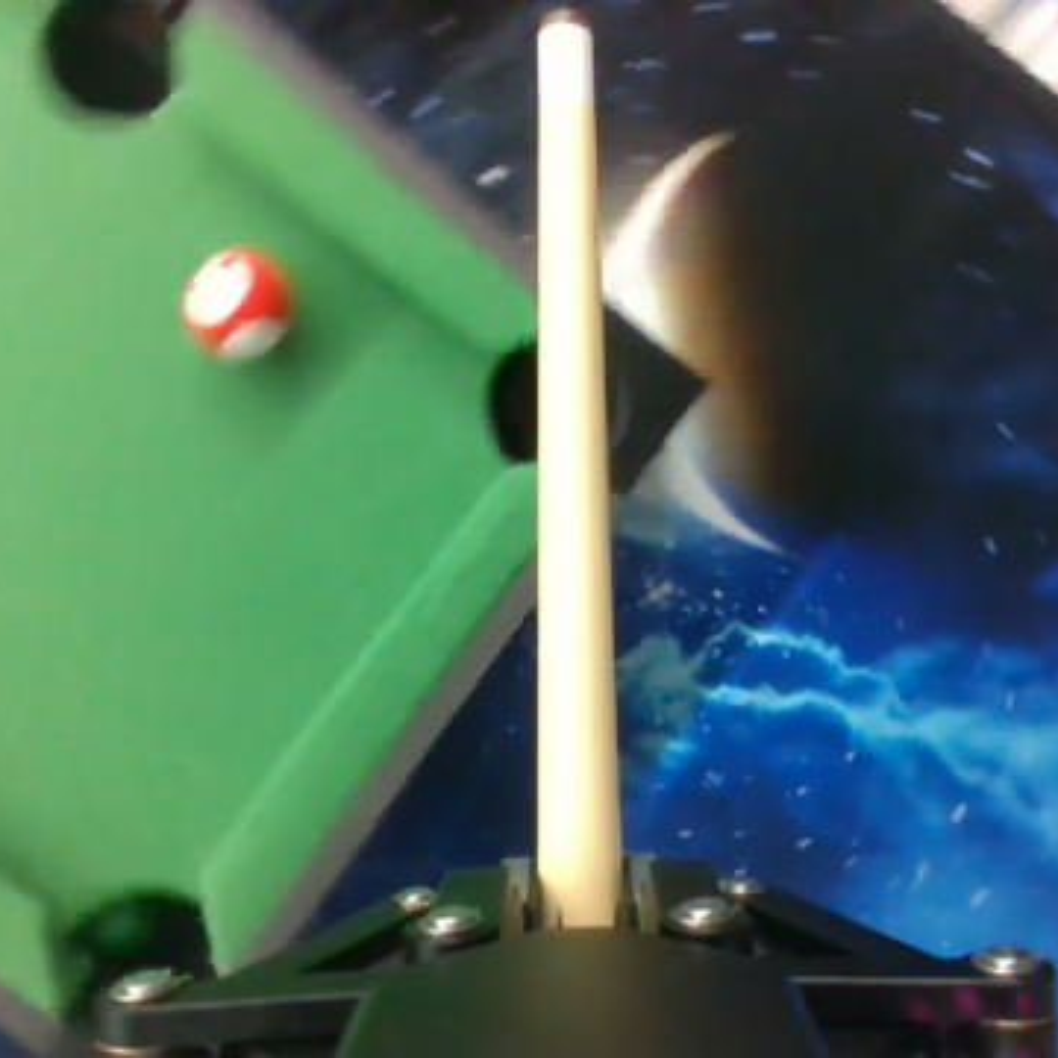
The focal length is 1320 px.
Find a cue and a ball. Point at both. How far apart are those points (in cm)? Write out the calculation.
Cue: pixel (577, 718), depth ≈ 16.9 cm
Ball: pixel (236, 298), depth ≈ 31.8 cm
Offset across the image ≈ 11.5 cm
Depth offset = 31.8 − 16.9 = 14.9 cm
Straight-line distance = √(offset across the image² + depth offset²) = √(11.5² + 14.9²) = 18.8 cm
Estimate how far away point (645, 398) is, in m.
0.34
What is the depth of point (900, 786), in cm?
42.8
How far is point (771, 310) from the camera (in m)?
0.42
